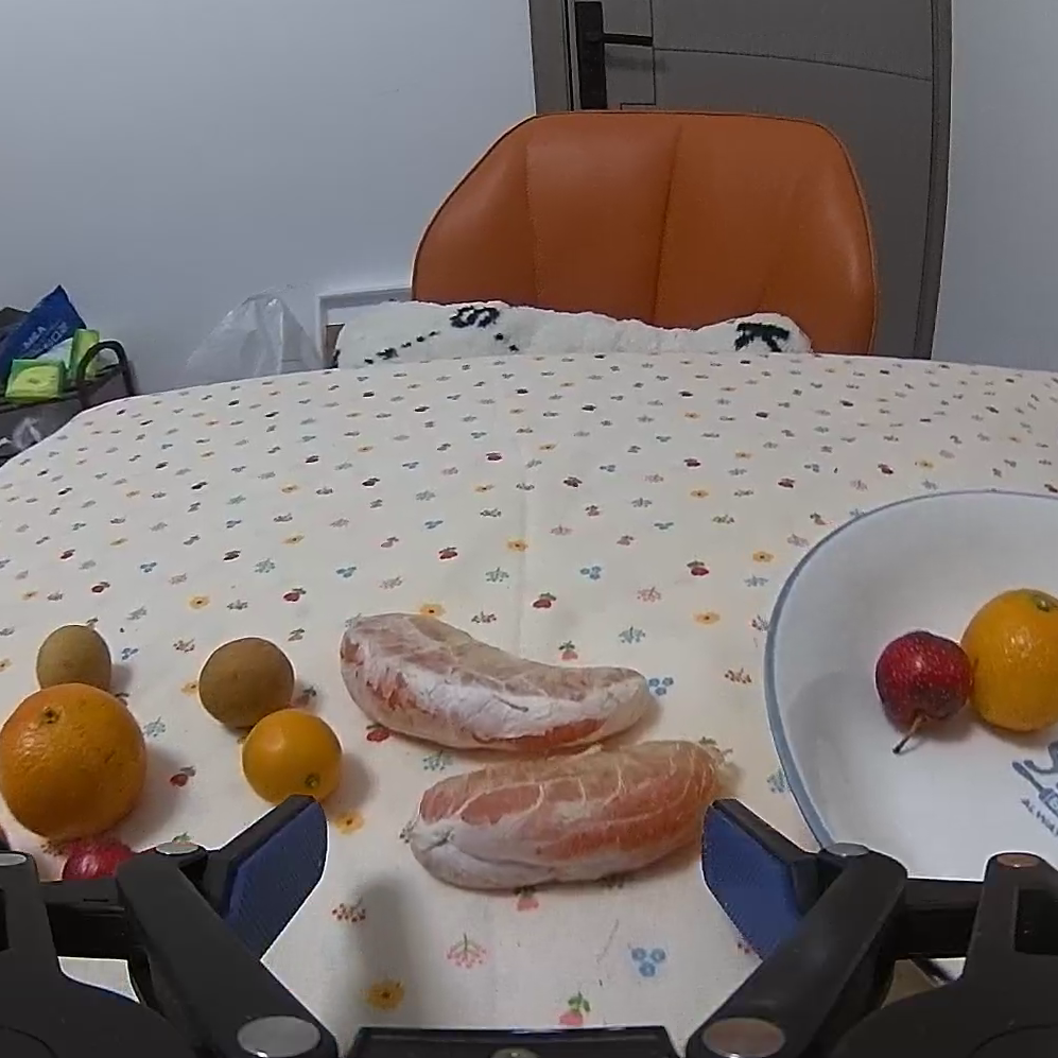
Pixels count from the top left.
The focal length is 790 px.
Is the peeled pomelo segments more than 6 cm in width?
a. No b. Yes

a

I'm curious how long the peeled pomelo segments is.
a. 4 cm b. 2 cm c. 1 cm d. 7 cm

d

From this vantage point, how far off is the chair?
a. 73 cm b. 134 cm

a

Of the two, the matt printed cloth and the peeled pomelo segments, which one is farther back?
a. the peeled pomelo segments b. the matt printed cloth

b

